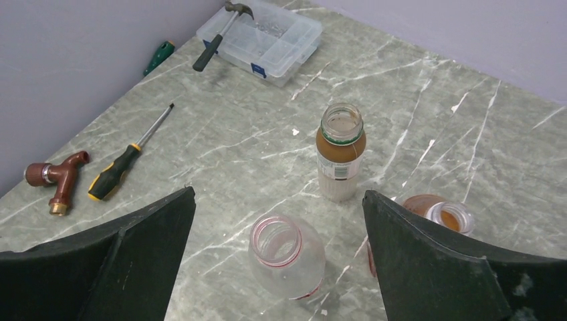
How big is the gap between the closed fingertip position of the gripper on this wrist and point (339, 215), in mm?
267

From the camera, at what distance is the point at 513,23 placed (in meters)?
0.40

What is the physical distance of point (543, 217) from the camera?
1.200ft

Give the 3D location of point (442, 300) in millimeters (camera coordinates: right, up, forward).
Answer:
(38, -35, 72)

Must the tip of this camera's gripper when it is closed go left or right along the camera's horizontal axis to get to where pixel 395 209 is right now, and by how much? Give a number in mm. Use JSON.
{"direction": "right", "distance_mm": 47}

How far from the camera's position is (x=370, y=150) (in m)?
0.44

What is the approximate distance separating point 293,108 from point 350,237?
230 mm

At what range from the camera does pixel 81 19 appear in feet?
1.51

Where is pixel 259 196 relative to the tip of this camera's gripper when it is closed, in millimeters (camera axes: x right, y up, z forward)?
(-37, -37, 276)

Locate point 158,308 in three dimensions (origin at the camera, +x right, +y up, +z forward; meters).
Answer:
(-0.050, -0.058, 0.111)

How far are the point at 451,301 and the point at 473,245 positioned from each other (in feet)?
0.06

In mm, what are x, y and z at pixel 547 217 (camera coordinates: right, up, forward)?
(329, -74, 365)

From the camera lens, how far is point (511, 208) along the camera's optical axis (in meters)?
0.38

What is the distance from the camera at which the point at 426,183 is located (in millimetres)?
404

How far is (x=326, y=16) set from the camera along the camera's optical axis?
0.58 m

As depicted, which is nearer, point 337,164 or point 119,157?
point 337,164

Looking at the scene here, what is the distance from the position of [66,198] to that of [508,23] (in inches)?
27.73

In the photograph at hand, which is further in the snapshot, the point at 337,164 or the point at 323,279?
the point at 323,279

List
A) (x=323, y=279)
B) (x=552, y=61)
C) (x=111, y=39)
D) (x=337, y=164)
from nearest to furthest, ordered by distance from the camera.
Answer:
(x=337, y=164) < (x=323, y=279) < (x=552, y=61) < (x=111, y=39)

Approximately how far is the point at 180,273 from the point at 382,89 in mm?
417

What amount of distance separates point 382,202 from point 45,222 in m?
0.54

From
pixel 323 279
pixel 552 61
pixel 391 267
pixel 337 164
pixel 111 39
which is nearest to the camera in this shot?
pixel 391 267

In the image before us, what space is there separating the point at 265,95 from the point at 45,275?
470 millimetres

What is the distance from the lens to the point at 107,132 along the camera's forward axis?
51.6cm

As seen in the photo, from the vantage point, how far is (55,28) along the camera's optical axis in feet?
1.45

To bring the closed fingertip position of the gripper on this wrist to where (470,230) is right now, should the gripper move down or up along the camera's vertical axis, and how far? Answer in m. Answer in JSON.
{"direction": "down", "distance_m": 0.034}

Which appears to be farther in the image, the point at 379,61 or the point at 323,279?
the point at 379,61
